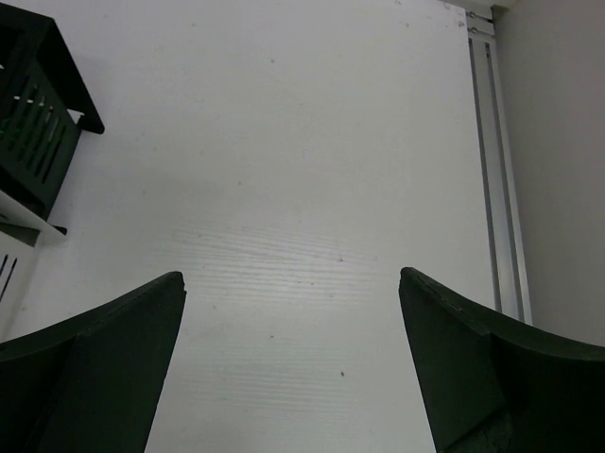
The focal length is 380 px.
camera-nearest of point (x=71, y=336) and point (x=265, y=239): Point (x=71, y=336)
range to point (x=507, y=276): 16.7 inches
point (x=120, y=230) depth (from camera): 12.8 inches
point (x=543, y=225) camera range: 17.9 inches
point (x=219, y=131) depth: 14.8 inches
